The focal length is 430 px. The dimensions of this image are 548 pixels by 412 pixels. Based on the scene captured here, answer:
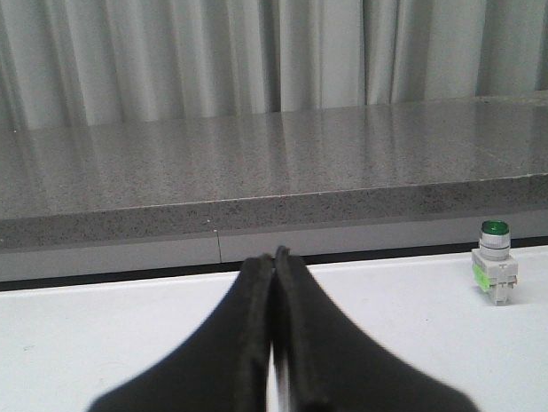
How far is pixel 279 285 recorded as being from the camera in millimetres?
107

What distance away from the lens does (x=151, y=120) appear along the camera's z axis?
110.7cm

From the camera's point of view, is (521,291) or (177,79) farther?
(177,79)

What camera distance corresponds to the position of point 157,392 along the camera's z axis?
6.2cm

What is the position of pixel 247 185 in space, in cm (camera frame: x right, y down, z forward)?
(-3.4, -2.7, 56.3)

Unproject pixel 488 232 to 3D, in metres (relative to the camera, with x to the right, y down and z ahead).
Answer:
(0.208, 0.025, 0.429)

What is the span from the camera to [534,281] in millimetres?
479

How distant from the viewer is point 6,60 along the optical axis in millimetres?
1054

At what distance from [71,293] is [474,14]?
106.6 centimetres

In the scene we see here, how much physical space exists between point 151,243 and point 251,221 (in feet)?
0.42

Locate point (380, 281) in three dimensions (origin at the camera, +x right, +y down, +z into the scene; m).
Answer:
(0.123, 0.086, 0.506)

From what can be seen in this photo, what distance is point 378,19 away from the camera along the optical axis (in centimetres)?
102.6

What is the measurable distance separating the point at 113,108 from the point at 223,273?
749mm

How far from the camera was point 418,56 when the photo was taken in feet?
3.61

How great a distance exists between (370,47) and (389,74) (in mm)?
82

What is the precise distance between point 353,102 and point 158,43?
503 millimetres

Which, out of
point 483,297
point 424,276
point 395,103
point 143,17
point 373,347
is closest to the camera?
point 373,347

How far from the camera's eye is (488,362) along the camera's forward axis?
1.233ft

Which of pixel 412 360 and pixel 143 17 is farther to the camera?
pixel 143 17

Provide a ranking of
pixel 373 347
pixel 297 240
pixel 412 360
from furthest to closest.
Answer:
pixel 297 240, pixel 412 360, pixel 373 347

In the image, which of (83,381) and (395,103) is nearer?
(83,381)

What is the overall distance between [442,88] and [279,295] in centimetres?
117.1

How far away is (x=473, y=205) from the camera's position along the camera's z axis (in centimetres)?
52.2
